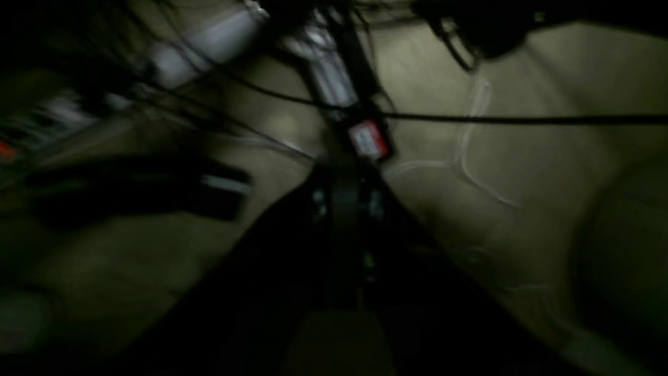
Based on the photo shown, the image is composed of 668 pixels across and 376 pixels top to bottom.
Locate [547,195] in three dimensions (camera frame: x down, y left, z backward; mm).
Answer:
(18, -536, -898)

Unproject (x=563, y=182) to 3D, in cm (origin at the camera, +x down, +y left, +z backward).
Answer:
(-1.4, -57.5, -89.4)

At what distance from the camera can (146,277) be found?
0.69 meters

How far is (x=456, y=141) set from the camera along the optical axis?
2.678ft

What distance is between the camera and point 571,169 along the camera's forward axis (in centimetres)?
88.8

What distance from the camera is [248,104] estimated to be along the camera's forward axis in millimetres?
648

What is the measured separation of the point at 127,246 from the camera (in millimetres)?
661

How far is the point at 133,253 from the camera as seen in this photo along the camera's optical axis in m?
0.67

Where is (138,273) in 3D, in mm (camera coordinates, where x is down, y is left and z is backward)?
(159, 364, -681)

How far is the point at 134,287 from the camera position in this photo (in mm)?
686

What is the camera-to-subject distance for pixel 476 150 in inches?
32.75

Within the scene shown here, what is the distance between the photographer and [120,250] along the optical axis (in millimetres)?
661
